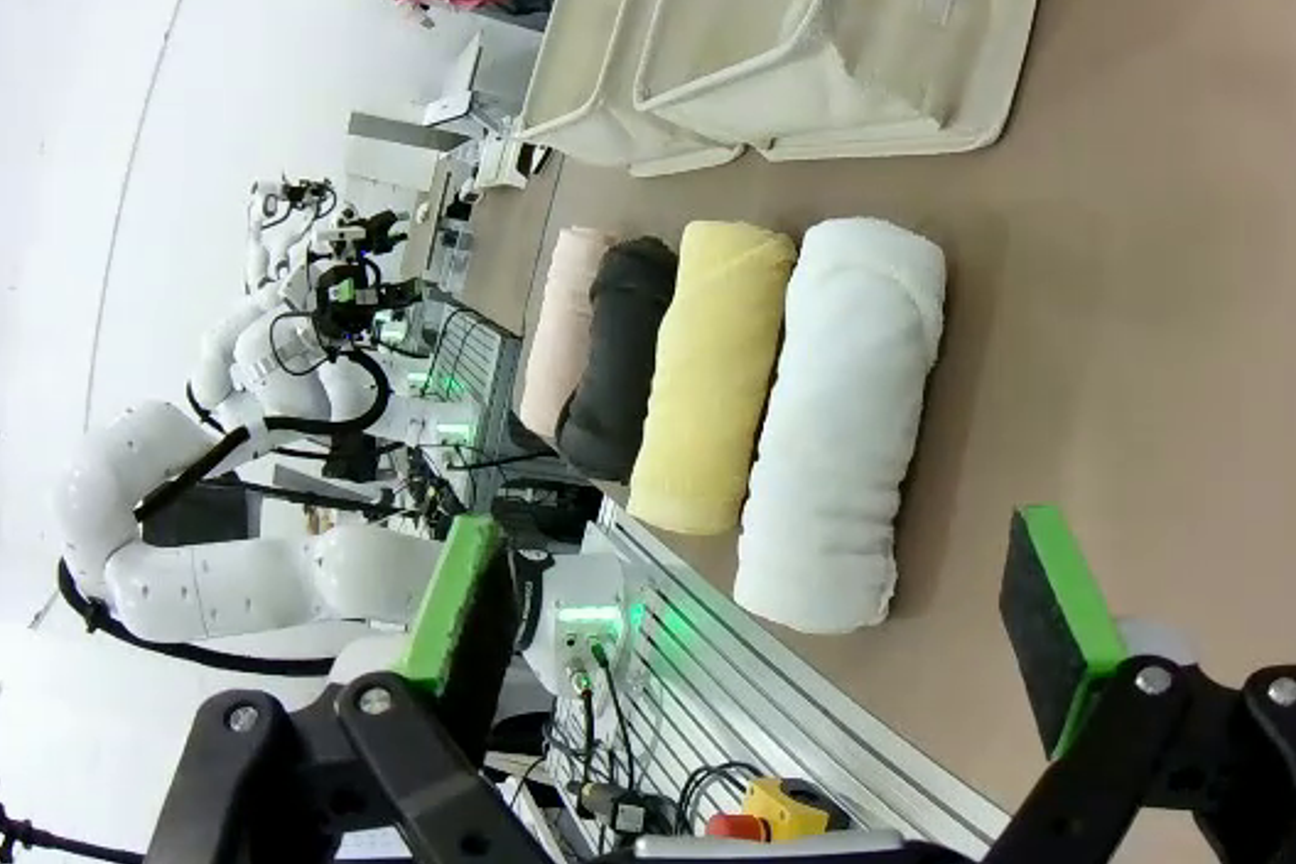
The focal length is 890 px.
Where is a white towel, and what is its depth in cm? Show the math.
Position in the image: (867, 285)
Edge pixels: (804, 628), (878, 223)
Size in pixels = √((878 - 804)² + (628 - 223)²) = 412 px
Physical size ≈ 20.4 cm
Depth = focal length · physical size / size in pixels = 890 · 20.4 / 412 = 44.1 cm
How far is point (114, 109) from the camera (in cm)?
398.6
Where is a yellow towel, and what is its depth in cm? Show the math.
Position in the image: (715, 357)
Edge pixels: (680, 532), (741, 224)
Size in pixels = √((741 - 680)² + (532 - 224)²) = 314 px
Physical size ≈ 20.9 cm
Depth = focal length · physical size / size in pixels = 890 · 20.9 / 314 = 59.2 cm
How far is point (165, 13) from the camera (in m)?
4.012
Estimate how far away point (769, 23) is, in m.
0.674
